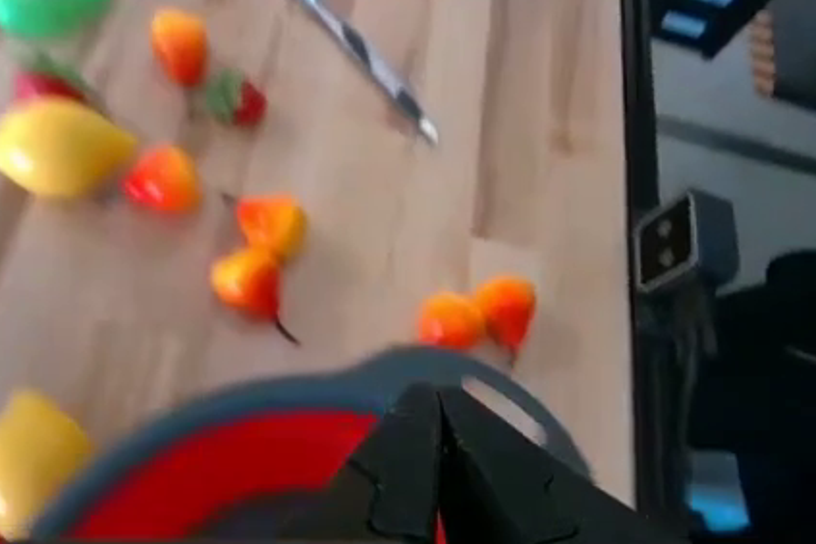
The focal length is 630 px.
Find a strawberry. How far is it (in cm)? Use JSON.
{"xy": [234, 95], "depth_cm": 32.3}
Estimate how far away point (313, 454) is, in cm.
24.5
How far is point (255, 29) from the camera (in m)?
0.362
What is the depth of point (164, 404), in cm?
27.8
